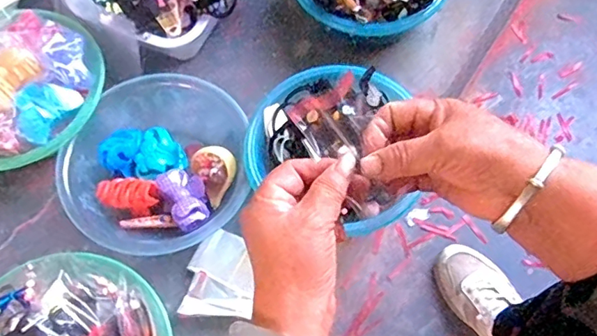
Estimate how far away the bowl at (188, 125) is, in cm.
67.3
